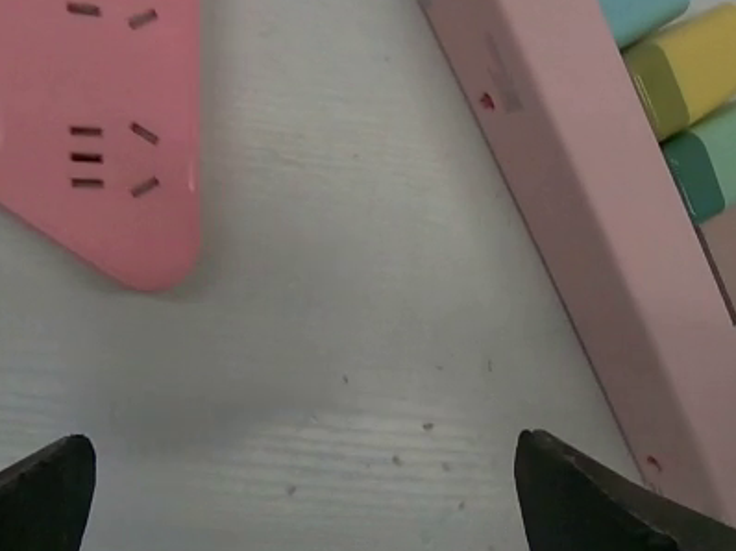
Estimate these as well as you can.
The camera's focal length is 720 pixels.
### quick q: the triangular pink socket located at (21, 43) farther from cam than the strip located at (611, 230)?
Nope.

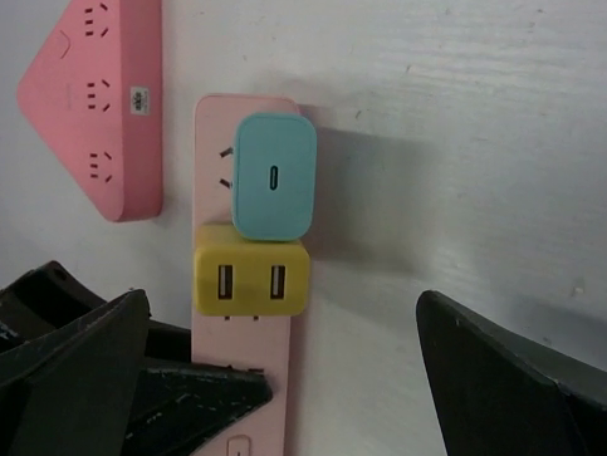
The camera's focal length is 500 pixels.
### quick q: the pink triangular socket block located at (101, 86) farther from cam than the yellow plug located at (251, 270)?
Yep.

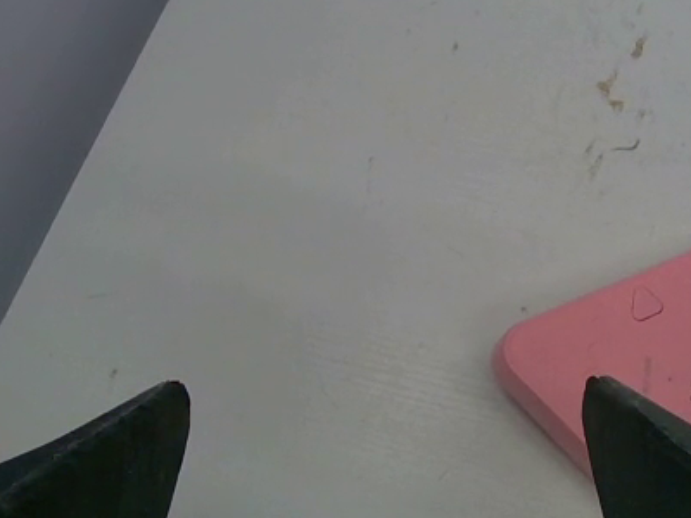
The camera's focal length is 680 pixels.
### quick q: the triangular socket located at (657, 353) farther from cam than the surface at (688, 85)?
Nope.

